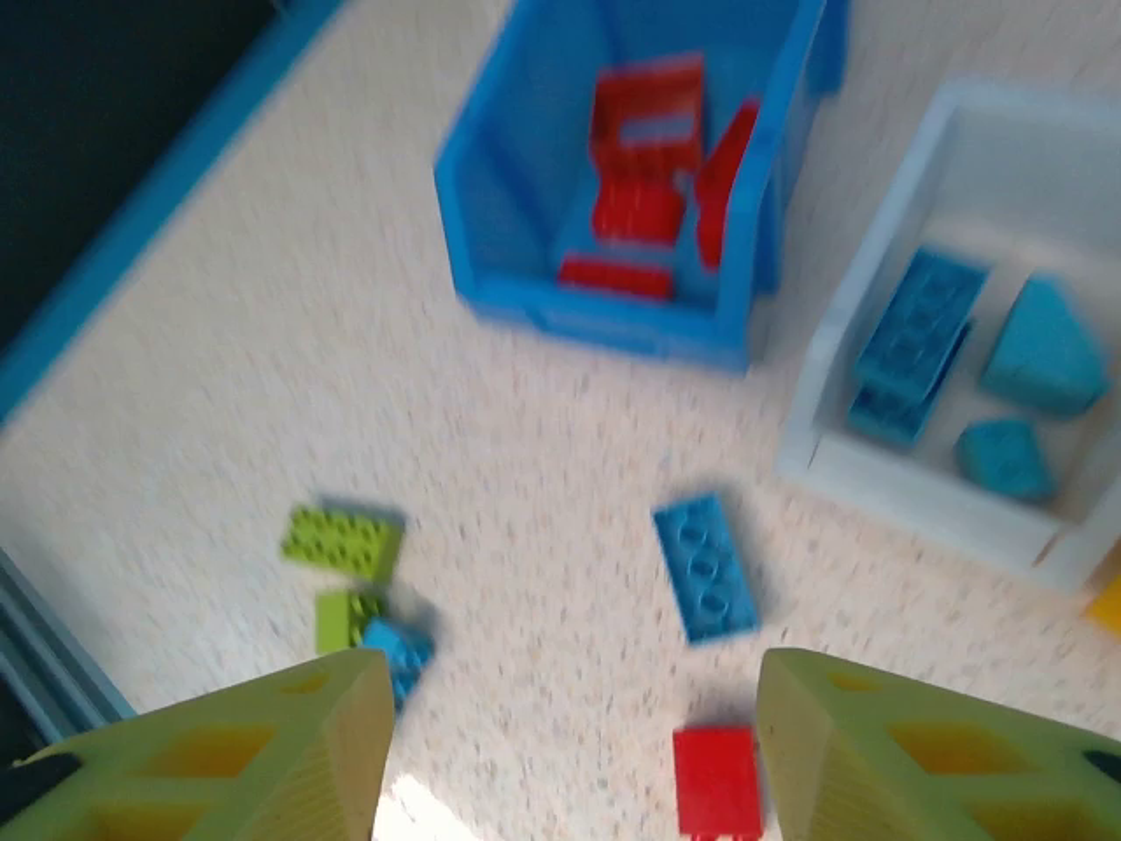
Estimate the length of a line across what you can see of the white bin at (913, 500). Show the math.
True size ≈ 18.6 cm
Opposite edges: (933, 539), (1075, 97)
Apparent size = sqrt((1075 - 933)^2 + (539 - 97)^2) = 464 px
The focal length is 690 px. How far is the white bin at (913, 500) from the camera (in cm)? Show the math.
Depth = focal length * true size / apparent size = 690 * 18.6 / 464 = 27.7 cm
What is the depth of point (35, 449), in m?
0.499
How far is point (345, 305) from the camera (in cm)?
45.7
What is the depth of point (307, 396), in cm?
43.8
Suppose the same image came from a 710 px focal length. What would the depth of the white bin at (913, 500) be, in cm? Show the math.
Depth = focal length * true size / apparent size = 710 * 18.6 / 464 = 28.5 cm
